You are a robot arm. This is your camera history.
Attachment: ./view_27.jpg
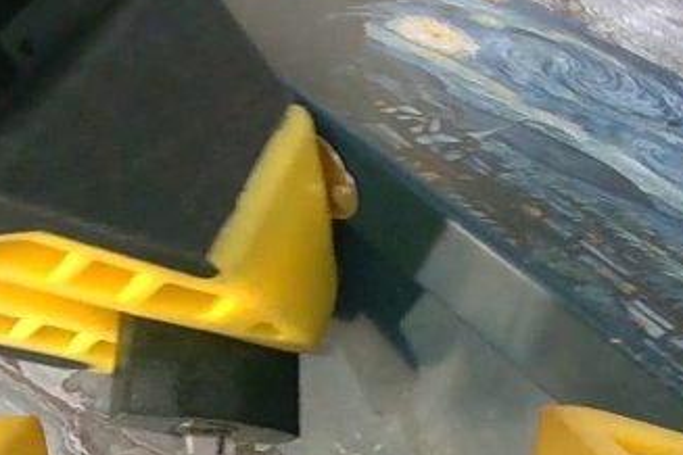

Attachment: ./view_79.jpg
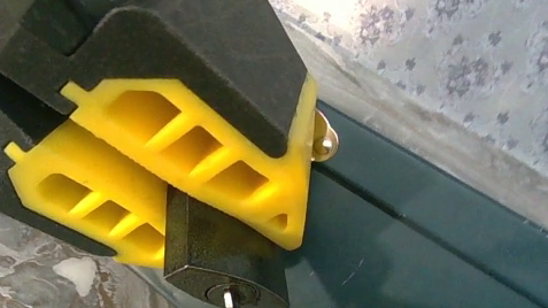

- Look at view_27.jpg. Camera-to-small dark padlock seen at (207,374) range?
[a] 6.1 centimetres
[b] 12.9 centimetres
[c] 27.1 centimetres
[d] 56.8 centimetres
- b
